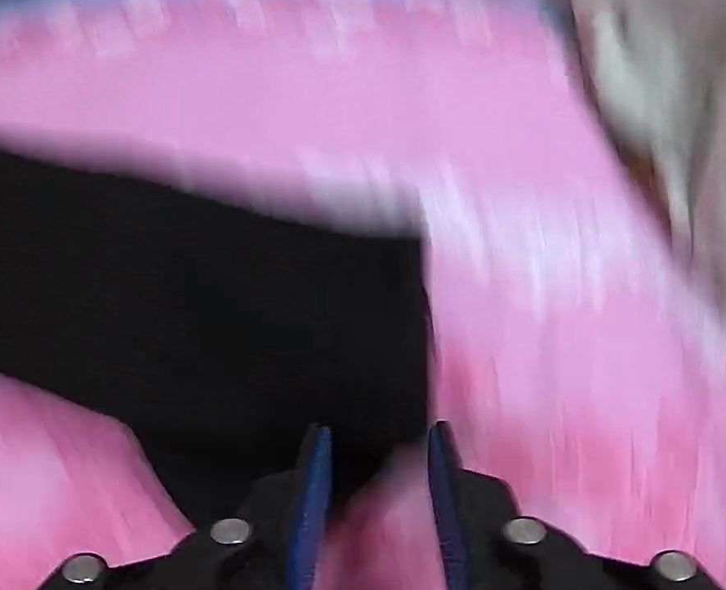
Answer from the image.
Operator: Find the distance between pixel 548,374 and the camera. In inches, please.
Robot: 7.3 in.
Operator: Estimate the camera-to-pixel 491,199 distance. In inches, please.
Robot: 9.7 in.
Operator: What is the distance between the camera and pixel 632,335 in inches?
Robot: 8.1 in.
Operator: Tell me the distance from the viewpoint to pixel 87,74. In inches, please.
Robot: 12.2 in.
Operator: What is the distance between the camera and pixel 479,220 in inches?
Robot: 9.2 in.
